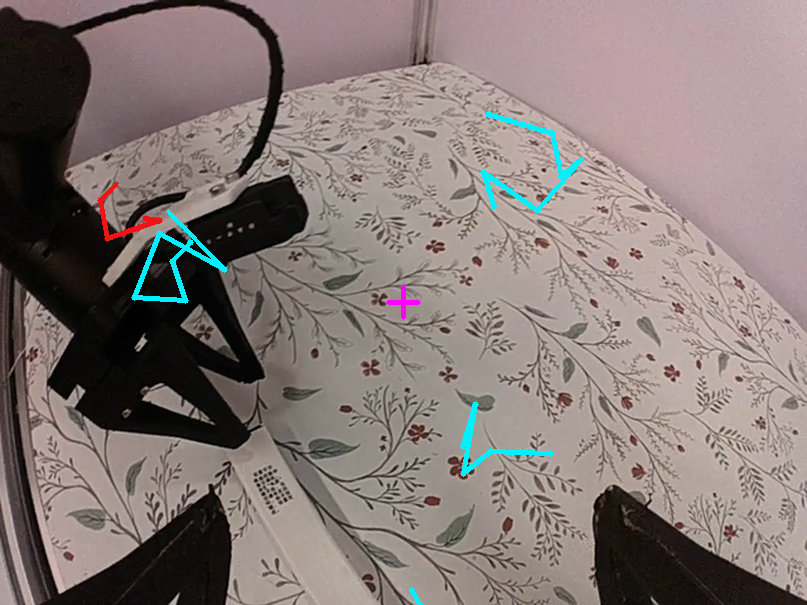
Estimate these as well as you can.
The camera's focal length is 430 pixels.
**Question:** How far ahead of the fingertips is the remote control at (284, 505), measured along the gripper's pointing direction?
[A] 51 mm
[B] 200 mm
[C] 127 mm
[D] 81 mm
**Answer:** D

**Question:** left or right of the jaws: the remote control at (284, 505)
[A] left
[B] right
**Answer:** A

